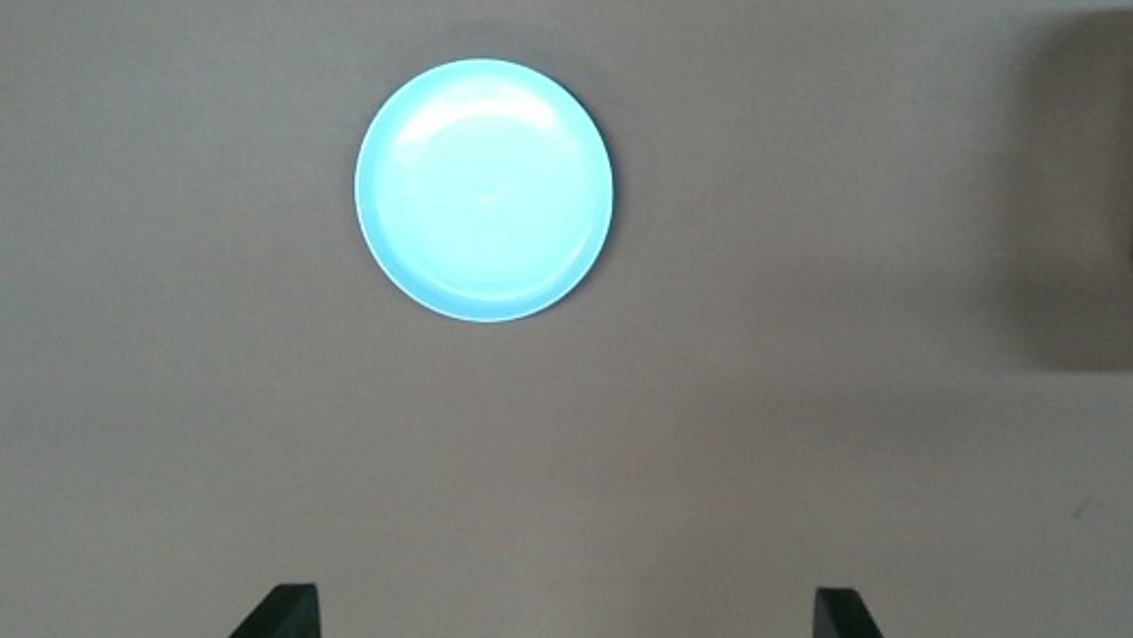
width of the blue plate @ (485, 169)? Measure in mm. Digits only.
185
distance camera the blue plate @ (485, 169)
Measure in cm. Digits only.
60.9
